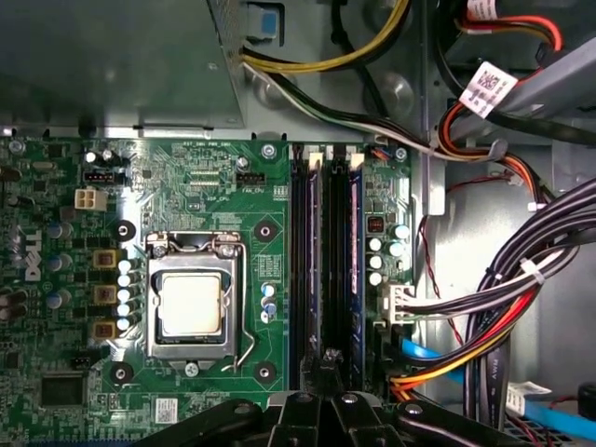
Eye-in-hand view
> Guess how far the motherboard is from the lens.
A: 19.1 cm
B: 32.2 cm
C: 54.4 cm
A
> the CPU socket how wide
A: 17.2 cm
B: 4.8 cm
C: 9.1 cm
B
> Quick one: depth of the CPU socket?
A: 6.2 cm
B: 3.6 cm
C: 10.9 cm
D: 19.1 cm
D
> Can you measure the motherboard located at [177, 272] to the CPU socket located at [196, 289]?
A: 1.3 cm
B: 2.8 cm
A
